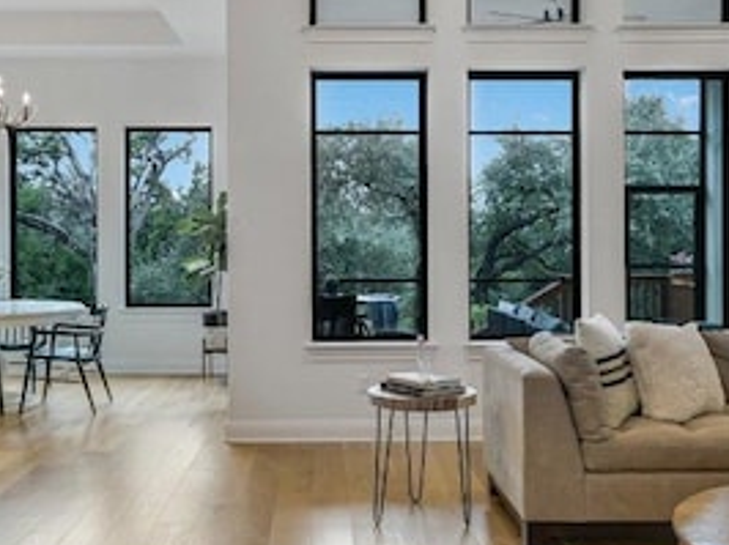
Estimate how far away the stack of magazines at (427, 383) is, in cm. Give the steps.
Edges: (380, 382), (464, 389)
Actual size ~ 37.2 cm
Size in the image = sqrt((464 - 380)**2 + (389 - 382)**2) = 84 px
Focal length ~ 930 px
Distance = focal length * actual size / size in the image = 930 * 37.2 / 84 = 411.9 cm
